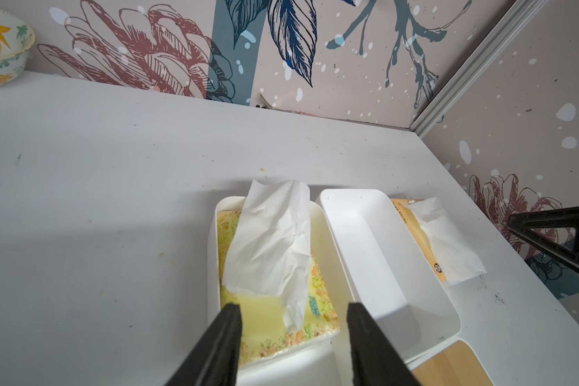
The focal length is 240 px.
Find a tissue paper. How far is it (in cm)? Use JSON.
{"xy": [266, 264], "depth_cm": 20.0}
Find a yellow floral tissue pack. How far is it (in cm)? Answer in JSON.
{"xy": [266, 340], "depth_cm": 17.9}
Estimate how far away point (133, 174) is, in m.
0.28
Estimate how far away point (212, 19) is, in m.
0.38
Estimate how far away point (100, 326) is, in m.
0.18
